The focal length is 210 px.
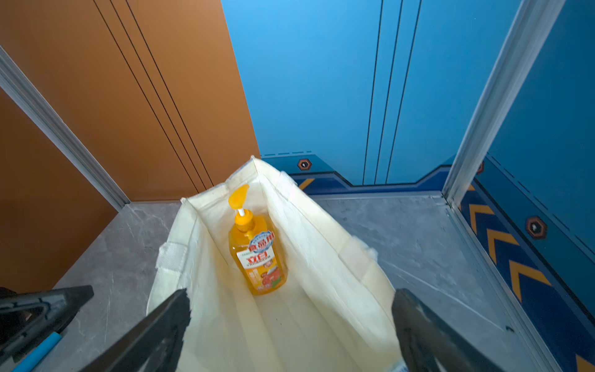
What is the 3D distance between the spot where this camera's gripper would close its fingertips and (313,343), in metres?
0.408

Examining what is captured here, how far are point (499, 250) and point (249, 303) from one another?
0.609 metres

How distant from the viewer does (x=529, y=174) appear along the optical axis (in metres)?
0.426

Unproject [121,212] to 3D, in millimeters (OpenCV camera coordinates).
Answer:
(-651, 110, 798)

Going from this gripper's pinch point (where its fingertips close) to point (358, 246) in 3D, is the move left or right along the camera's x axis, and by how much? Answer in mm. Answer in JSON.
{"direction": "right", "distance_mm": 77}

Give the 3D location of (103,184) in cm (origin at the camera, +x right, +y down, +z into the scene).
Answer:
(-70.6, 0.9, 78.3)

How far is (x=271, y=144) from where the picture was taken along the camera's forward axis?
0.637 m

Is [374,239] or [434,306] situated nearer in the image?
[434,306]

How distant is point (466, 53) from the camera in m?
0.454

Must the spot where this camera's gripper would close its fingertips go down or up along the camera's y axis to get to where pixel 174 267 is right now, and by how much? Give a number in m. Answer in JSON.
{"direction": "down", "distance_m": 0.060}

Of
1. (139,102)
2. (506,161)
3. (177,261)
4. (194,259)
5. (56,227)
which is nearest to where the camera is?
(177,261)

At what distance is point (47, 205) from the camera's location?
2.059 feet

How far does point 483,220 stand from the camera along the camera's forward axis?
551 millimetres

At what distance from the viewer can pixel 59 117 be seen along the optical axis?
25.24 inches

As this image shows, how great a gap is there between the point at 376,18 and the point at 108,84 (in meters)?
0.691

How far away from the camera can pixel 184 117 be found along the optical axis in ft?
1.985

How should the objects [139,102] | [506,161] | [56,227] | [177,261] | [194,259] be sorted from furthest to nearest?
[56,227] > [139,102] > [506,161] > [194,259] > [177,261]

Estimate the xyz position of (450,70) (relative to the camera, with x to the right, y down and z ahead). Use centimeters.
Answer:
(36.7, -23.8, 47.8)

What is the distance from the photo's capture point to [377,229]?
1.918 ft

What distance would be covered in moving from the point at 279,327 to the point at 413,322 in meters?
0.441

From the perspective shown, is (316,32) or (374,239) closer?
(316,32)

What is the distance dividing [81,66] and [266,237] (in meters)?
0.643

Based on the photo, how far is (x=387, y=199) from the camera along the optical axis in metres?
0.658

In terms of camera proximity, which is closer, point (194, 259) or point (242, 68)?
point (194, 259)

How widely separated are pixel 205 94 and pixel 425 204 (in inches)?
27.34

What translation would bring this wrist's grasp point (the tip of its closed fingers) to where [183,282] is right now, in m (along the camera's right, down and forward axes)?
(-0.150, 0.081, 0.196)

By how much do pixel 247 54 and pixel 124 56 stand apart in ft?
1.024
